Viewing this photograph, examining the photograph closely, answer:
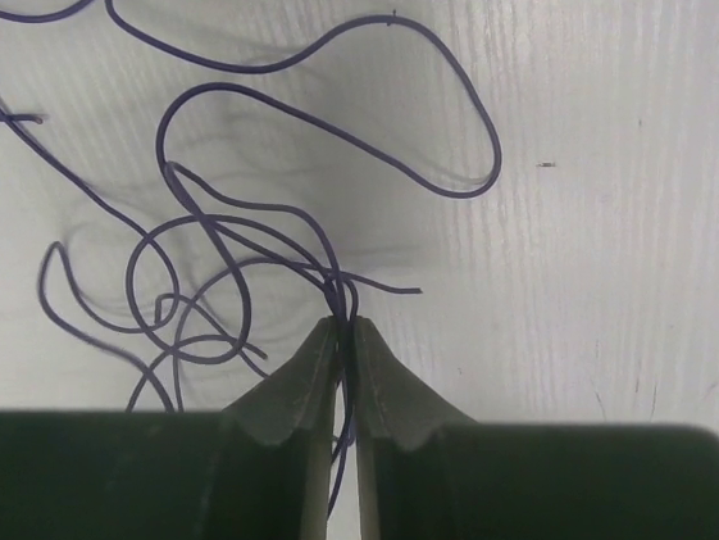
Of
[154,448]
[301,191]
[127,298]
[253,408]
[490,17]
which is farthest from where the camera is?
[127,298]

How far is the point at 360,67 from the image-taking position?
0.138m

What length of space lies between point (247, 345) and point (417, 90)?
0.106 metres

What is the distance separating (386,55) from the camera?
0.136 m

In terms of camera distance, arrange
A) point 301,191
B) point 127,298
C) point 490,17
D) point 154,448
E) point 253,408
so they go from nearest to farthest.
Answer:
1. point 154,448
2. point 253,408
3. point 490,17
4. point 301,191
5. point 127,298

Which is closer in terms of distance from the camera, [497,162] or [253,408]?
[253,408]

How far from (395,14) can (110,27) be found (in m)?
0.080

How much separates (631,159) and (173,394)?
181 mm

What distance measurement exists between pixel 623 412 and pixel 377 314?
10.2cm

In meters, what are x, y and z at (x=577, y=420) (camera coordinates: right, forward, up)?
(0.083, 0.190, -0.057)

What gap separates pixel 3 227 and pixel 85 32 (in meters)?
0.076

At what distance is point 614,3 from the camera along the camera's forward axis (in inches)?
5.07

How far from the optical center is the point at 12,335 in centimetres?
18.7

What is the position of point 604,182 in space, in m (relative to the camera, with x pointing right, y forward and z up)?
(0.073, 0.149, 0.026)

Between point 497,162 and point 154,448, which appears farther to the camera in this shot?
point 497,162

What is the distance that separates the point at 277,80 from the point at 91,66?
5.6 centimetres

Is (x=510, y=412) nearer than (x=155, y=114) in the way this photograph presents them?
No

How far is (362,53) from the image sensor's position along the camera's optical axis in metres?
0.136

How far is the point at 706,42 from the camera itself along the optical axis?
5.18 inches

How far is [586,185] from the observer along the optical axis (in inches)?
5.87

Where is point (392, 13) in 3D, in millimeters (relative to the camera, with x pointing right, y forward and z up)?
(9, 132, 68)

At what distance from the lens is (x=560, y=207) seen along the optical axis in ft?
0.501

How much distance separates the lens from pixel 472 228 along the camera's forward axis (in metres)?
0.157
